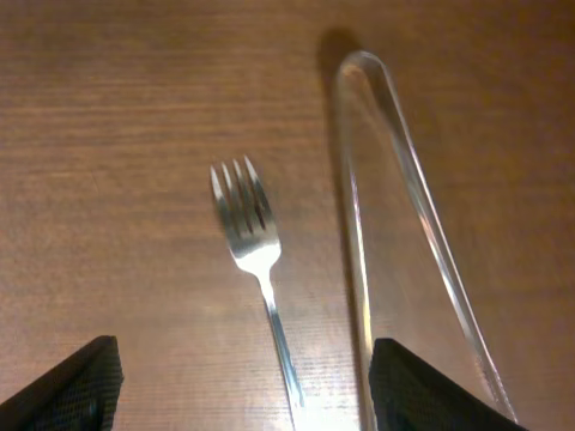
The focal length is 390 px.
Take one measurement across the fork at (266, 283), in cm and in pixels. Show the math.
True span ~ 13.5 cm
Opposite edges: (234, 178), (304, 405)
Span in pixels = sqrt((304 - 234)**2 + (405 - 178)**2) = 238 px
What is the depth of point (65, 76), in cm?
18.6
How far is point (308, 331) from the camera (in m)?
0.215
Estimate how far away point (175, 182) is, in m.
0.197
